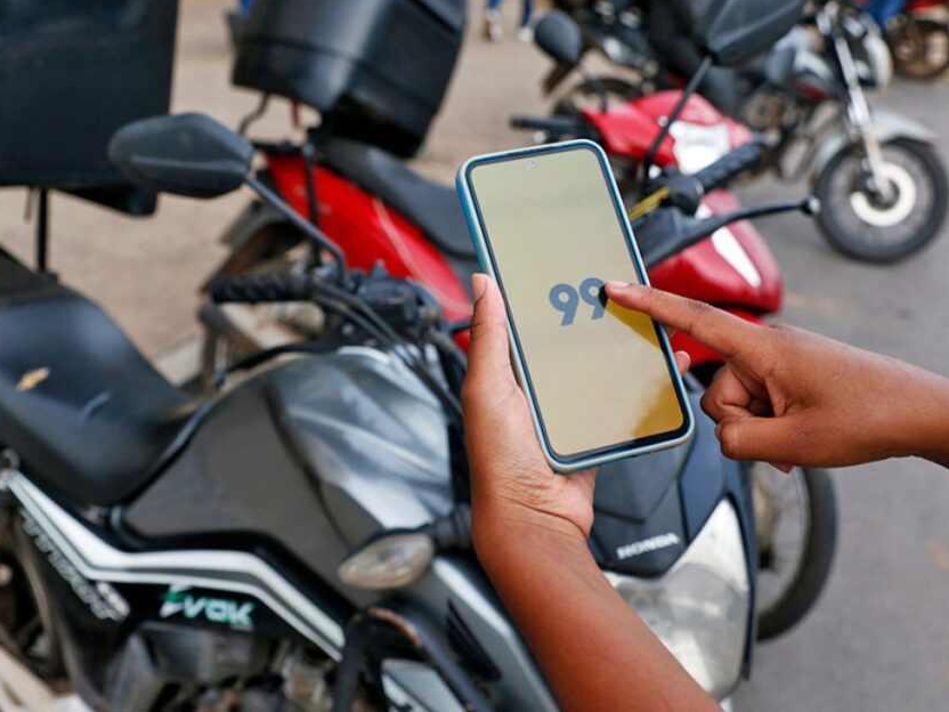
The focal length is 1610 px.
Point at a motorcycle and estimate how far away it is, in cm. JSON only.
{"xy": [445, 266], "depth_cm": 297.4}
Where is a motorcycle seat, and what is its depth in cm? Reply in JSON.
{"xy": [27, 358], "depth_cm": 222.9}
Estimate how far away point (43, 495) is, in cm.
212.2
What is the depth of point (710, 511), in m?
1.792
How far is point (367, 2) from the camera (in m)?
2.906
